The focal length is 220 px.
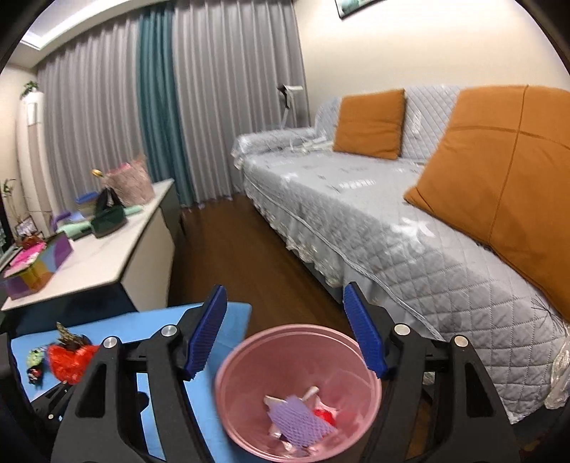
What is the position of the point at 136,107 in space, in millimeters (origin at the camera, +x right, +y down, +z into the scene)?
(-1412, -1207, 1463)

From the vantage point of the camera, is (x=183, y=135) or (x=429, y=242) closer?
(x=429, y=242)

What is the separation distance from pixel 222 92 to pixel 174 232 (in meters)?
1.558

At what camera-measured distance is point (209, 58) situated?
5.051 ft

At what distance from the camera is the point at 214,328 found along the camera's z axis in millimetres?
94

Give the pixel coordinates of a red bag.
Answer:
(325, 416)

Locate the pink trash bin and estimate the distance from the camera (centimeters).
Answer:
[298,388], 42.1 centimeters

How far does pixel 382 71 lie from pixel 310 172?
3.080 feet

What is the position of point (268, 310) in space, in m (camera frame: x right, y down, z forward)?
(-0.063, 0.285, 0.781)

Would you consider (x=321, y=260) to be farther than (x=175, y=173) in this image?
No

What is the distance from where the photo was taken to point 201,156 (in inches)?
76.42

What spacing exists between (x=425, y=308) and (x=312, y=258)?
45.6 cm

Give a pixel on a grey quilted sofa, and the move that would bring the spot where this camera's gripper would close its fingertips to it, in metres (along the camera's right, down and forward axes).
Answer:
(392,235), offset (0.203, -0.034, 0.252)

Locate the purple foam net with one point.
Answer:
[303, 422]

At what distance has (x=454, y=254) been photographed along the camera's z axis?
267 millimetres

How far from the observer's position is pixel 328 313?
72.7cm

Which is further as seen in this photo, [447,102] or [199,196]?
[199,196]

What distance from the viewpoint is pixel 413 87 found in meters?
0.797

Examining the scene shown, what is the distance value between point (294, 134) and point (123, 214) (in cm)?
143.5

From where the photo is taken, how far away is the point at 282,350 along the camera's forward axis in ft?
1.232

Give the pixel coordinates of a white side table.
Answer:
[89,256]

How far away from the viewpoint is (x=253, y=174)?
52.26 inches
